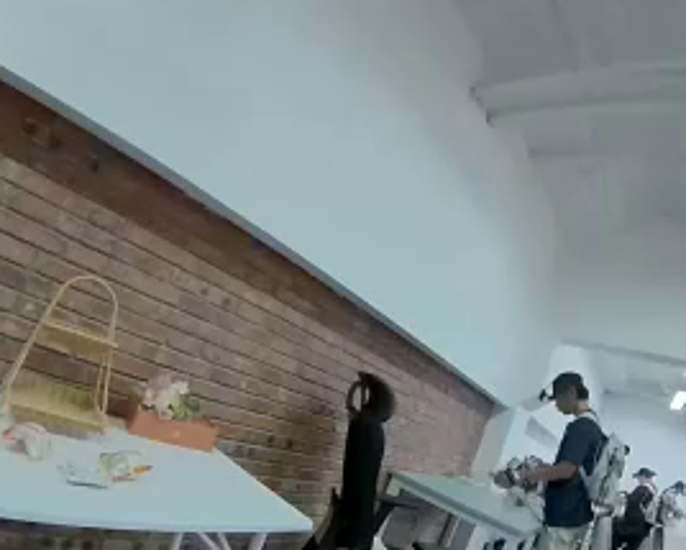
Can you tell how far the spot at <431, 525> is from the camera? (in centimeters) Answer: Maybe 238.6cm.
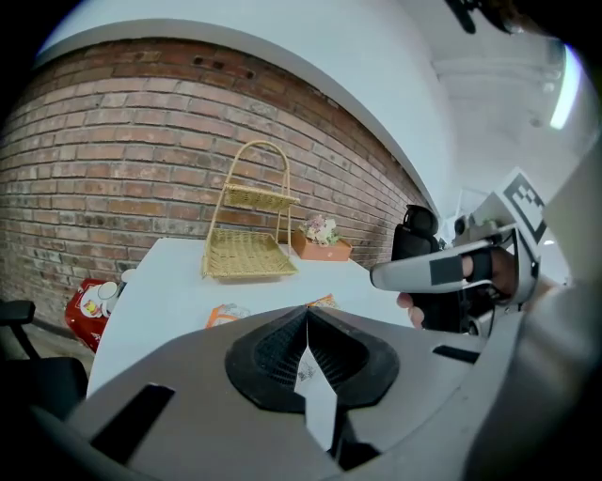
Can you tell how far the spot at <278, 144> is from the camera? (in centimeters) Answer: Maybe 47.3cm.
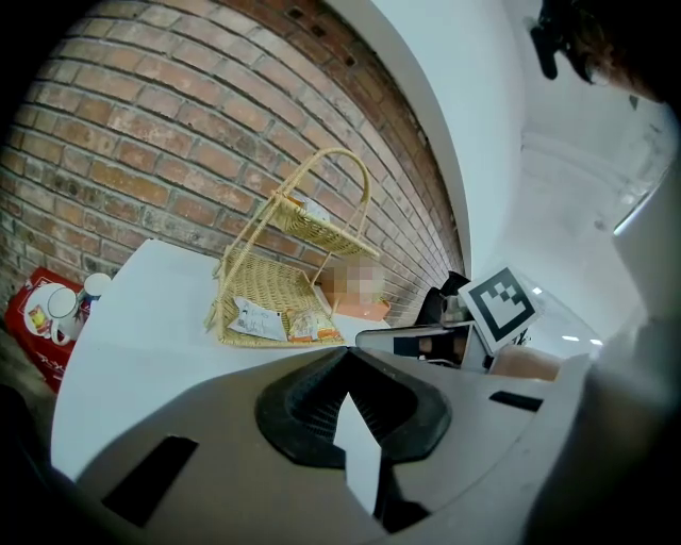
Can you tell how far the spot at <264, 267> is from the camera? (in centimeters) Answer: Maybe 38.2cm.
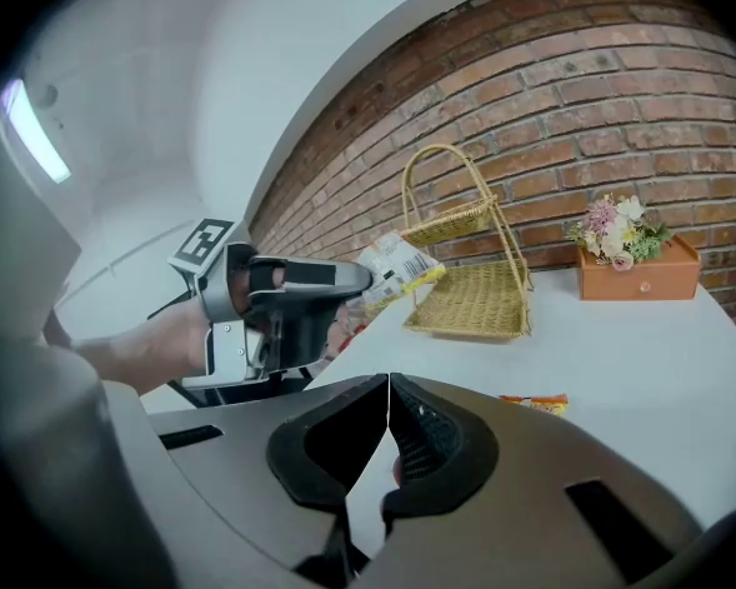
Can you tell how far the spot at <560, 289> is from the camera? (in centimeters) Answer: Maybe 27.9cm.
